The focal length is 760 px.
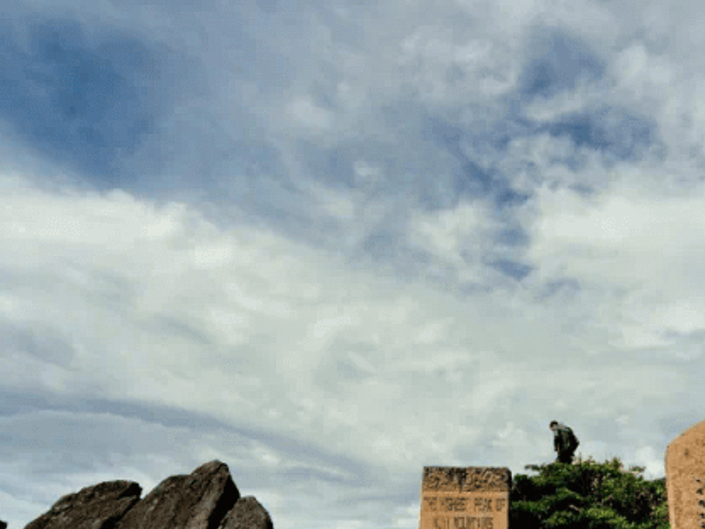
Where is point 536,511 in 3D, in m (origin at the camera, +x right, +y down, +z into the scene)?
(3.77, 5.17, 14.49)

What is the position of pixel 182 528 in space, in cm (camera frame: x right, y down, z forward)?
(-232, 391, 1091)

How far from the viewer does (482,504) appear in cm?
1270

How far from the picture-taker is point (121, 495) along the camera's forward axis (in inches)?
522

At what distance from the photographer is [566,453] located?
53.2 feet

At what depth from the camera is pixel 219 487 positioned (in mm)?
11287

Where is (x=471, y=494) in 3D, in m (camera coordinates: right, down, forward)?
(2.17, 4.22, 12.83)

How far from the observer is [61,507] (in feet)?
44.0

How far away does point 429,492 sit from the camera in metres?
13.1

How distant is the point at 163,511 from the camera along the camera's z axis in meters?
11.6

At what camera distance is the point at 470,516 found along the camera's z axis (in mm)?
12668

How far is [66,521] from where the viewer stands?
42.8 ft
